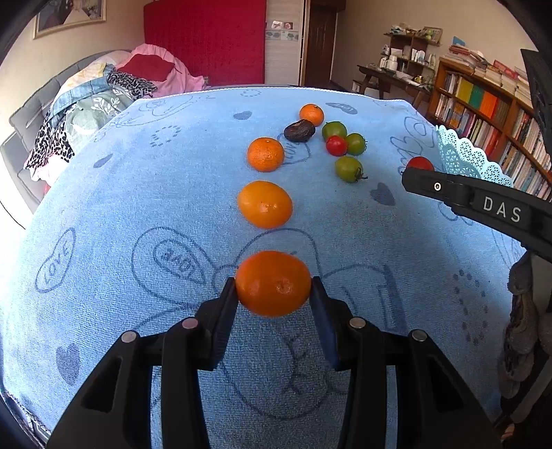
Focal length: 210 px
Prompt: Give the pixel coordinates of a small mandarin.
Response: (312, 115)

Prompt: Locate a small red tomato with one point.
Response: (335, 144)

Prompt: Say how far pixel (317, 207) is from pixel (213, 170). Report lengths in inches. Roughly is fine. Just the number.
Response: 5

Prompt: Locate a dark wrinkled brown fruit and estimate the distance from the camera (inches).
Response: (299, 130), 10 inches

